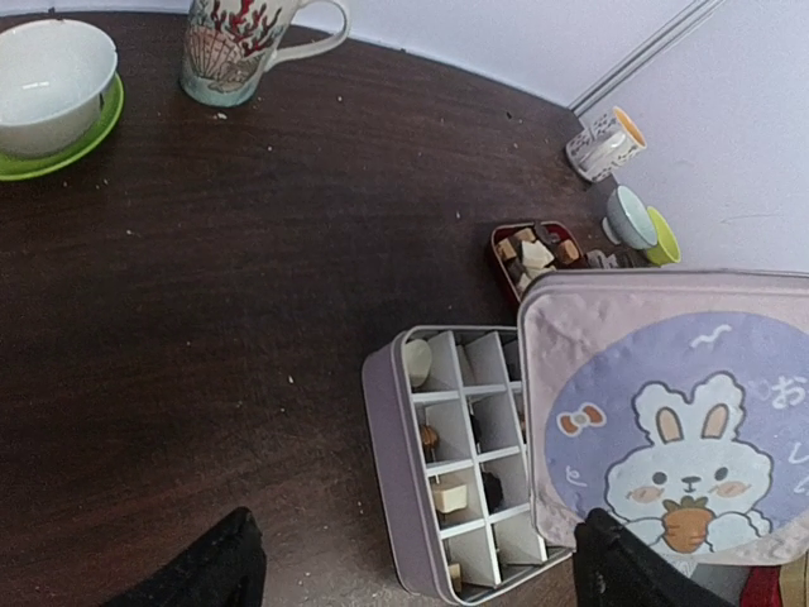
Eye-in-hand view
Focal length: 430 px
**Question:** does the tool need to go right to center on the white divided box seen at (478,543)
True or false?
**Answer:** true

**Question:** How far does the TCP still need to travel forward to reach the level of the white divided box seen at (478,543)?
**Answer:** ~4.0 inches

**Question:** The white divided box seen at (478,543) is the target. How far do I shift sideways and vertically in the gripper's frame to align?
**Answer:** 1.5 inches right, then 5.9 inches down

